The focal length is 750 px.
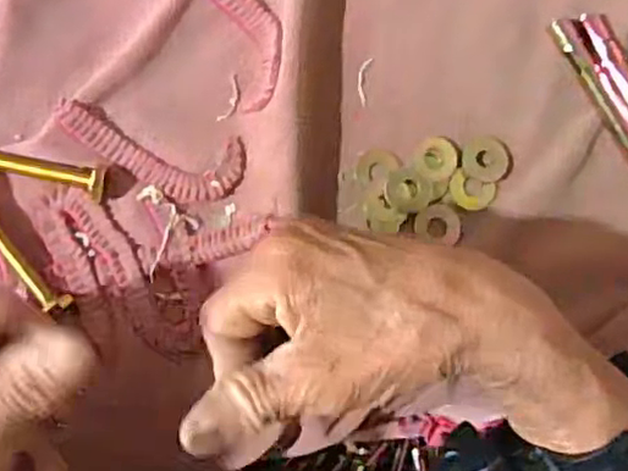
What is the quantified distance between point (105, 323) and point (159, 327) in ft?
0.086

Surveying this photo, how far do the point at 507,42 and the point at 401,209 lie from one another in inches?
4.31

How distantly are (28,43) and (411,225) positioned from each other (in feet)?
0.698

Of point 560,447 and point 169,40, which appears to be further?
point 169,40

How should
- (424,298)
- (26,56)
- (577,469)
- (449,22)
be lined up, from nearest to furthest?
(424,298) → (577,469) → (26,56) → (449,22)

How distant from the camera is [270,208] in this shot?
1.209 ft

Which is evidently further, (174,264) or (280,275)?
(174,264)

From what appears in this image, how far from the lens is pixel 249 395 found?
0.945ft

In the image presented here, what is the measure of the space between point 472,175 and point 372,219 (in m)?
0.059

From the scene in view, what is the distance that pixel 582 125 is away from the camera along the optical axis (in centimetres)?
40.0

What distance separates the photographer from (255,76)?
383 millimetres

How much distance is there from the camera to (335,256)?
0.939 ft

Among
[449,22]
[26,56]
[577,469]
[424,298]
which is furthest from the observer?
[449,22]

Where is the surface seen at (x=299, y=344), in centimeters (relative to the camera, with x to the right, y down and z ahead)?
(-0.6, 4.2, 29.0)

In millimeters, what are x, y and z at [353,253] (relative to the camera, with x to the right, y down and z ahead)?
(15, 7, 288)

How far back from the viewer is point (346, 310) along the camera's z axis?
28.0 centimetres

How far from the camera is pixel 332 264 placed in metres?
0.284

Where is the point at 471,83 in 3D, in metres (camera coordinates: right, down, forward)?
(0.084, -0.082, 0.399)

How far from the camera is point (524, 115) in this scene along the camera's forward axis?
0.399 m

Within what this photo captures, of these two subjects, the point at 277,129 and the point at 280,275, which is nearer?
the point at 280,275

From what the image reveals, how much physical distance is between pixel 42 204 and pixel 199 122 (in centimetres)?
8.8

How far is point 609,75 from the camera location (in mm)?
402

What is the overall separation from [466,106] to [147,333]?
0.670 ft
